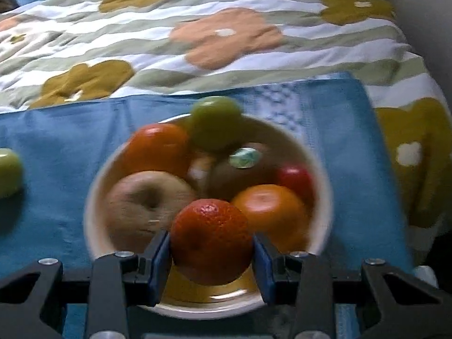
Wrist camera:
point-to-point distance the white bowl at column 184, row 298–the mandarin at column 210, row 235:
5.6 inches
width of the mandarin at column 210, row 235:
1.2 inches
